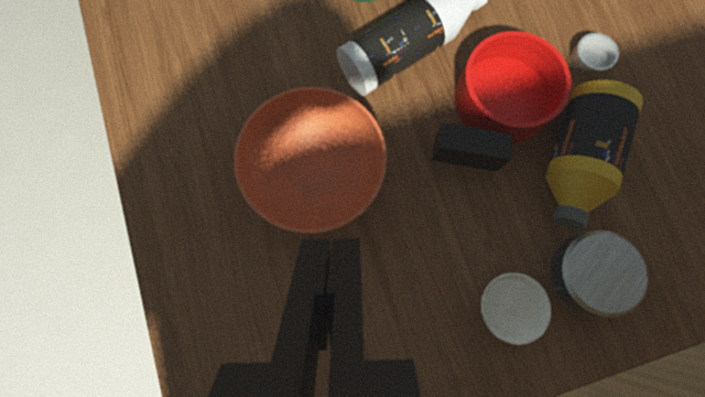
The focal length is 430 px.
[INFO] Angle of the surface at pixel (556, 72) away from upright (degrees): 0
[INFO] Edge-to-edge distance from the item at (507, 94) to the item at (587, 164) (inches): 0.3
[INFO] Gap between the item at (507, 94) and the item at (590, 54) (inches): 1.6
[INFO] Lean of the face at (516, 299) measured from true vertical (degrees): 90
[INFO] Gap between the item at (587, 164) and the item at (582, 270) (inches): 0.2
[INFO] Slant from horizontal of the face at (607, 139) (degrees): 3
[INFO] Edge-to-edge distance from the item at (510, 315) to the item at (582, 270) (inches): 0.6
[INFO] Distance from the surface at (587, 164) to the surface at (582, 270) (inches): 4.1
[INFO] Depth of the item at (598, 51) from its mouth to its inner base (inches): 0.6
